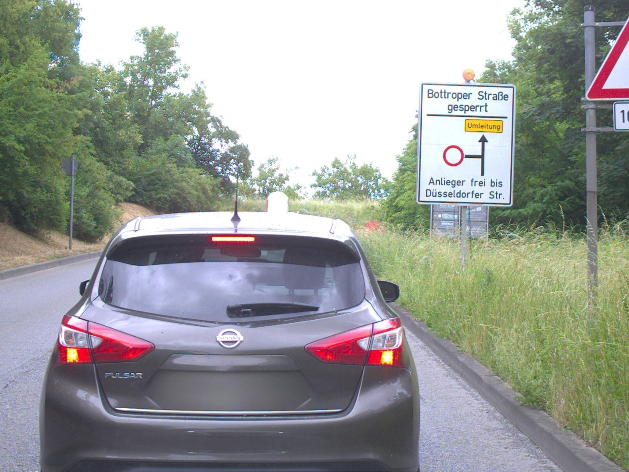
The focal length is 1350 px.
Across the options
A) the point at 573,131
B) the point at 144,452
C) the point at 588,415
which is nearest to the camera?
the point at 144,452

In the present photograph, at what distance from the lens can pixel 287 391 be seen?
585cm

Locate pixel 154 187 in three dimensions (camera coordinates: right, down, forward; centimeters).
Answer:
(-844, -254, 7113)

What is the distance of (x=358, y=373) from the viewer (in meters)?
5.95

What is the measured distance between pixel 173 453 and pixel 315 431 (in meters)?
0.61

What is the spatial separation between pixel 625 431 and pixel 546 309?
4.38m

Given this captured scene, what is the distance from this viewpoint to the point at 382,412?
19.2ft

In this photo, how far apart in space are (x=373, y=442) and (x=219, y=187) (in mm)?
68582

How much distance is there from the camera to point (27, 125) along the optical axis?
1348 inches

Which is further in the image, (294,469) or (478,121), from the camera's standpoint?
(478,121)

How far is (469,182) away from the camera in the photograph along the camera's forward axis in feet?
72.7

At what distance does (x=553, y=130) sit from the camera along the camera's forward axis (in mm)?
34079

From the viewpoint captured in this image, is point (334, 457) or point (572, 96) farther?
point (572, 96)

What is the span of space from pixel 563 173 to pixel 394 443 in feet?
98.4

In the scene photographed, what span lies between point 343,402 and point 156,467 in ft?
2.78

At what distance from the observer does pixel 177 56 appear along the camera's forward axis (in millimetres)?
78981

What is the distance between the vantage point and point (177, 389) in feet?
18.2

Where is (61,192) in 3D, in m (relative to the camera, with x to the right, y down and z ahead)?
(-8.05, -1.36, 42.84)

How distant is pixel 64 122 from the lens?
114 feet

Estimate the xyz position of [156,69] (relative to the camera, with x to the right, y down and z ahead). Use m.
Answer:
(-9.03, -9.42, 76.82)

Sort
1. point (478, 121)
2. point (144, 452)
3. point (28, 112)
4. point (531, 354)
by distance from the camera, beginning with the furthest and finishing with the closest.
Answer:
point (28, 112), point (478, 121), point (531, 354), point (144, 452)

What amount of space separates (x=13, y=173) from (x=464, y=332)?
2179 cm
